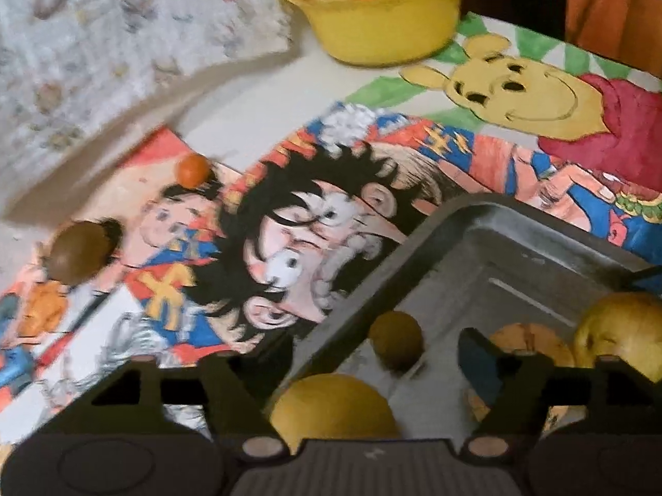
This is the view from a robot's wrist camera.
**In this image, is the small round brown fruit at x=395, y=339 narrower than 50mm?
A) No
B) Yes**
B

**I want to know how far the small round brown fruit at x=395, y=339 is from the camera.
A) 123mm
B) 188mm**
B

